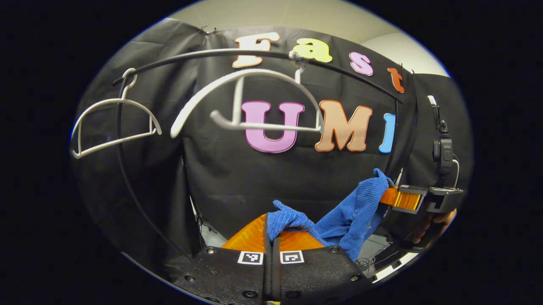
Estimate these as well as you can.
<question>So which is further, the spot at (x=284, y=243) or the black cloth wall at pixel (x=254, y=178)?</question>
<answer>The black cloth wall at pixel (x=254, y=178)</answer>
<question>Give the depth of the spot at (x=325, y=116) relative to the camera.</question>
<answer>Approx. 58.2 centimetres</answer>
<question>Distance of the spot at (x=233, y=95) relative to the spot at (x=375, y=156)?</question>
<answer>Approx. 85.0 centimetres</answer>
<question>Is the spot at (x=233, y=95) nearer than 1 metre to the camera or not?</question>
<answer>Yes</answer>
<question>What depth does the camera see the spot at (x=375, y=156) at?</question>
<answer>Approx. 60.9 centimetres</answer>
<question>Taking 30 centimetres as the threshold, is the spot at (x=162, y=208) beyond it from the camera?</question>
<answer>Yes</answer>
